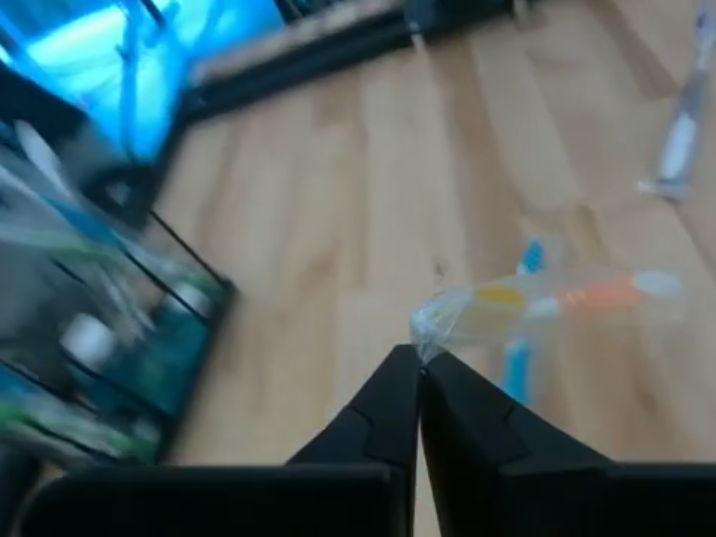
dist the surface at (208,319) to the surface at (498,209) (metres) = 0.22
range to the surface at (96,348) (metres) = 0.29
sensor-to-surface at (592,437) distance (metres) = 0.22
